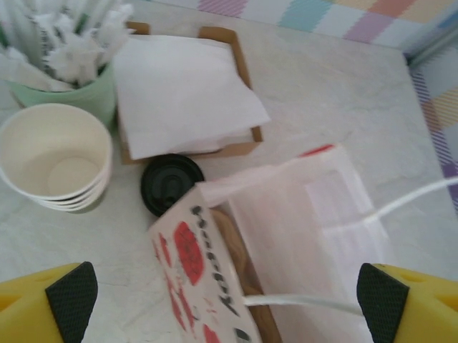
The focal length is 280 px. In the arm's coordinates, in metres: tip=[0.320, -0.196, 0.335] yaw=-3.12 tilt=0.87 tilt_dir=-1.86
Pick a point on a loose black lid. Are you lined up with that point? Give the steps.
Loose black lid: pixel (170, 184)
Going straight down, the gripper lands at: (143, 278)
Gap right in the picture ≈ 0.025 m
Gap up in the picture ≈ 0.127 m
Picture right, in the arm's axes = (cos(yaw), sin(yaw)) = (cos(-3.12), sin(-3.12)) = (-1.000, -0.022)
Picture up, in the arm's axes = (-sin(yaw), cos(yaw)) = (0.022, -1.000)
Move = gap right × picture right + gap up × picture up = 0.025 × (-1.000, -0.022) + 0.127 × (0.022, -1.000) = (-0.022, -0.128) m
Target = tip + move = (0.320, -0.196) + (-0.022, -0.128) = (0.298, -0.324) m
Length of the move = √((-0.022)² + (-0.128)²) = 0.130 m
Lined up (within 0.02 m)? 0.130 ≥ 0.02, so no
